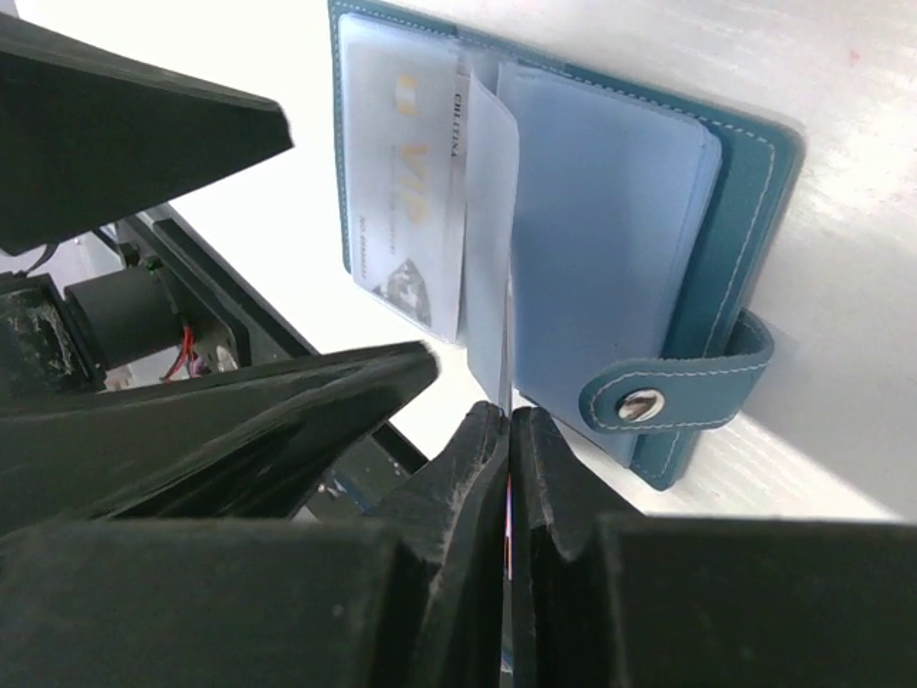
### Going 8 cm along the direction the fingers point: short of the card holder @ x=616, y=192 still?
No.

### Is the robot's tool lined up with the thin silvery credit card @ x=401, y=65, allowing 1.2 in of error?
No.

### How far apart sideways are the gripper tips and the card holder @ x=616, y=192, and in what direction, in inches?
0.9 right

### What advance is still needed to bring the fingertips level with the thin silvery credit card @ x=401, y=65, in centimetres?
8.7

